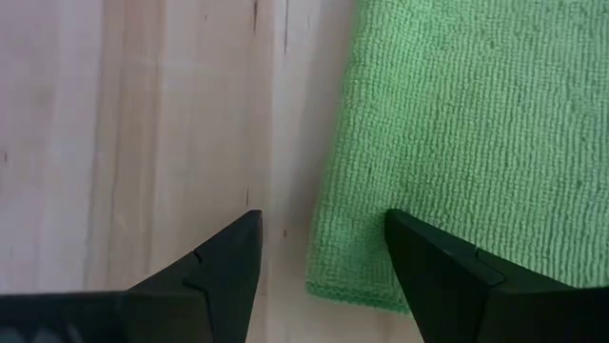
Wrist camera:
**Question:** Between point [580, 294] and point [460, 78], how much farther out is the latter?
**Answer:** 0.066 metres

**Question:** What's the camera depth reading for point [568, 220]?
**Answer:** 0.102 metres

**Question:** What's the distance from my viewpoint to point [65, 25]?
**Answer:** 0.119 metres

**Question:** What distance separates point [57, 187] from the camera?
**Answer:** 0.115 metres

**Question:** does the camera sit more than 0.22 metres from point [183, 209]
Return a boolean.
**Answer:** false

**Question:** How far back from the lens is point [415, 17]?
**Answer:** 0.109 metres

